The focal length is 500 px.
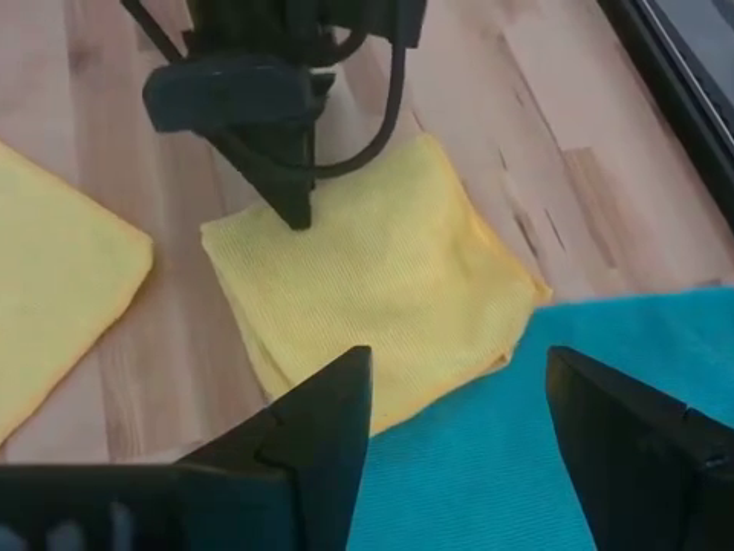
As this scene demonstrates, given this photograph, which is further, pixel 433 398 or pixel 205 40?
pixel 433 398

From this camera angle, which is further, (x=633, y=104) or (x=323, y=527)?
(x=633, y=104)

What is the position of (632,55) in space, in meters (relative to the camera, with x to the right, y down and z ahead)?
(0.210, -0.174, 0.374)

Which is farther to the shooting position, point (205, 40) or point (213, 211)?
point (213, 211)

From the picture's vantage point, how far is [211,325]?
0.924 feet

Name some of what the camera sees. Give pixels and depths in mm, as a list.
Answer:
- teal towel [672,349]: 283 mm

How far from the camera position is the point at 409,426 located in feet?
0.862

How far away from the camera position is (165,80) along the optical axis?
174mm

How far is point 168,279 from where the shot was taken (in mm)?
291

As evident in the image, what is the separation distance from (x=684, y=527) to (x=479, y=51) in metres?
0.375

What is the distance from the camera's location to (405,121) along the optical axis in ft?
1.118

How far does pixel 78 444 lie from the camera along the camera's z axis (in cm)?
25.6

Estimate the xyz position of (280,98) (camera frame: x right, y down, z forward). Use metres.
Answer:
(-0.030, -0.062, 0.178)

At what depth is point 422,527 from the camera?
244 millimetres

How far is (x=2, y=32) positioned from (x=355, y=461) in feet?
1.327

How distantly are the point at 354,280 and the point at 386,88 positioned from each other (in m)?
0.151

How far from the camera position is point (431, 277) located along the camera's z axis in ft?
0.938

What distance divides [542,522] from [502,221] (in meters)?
0.176
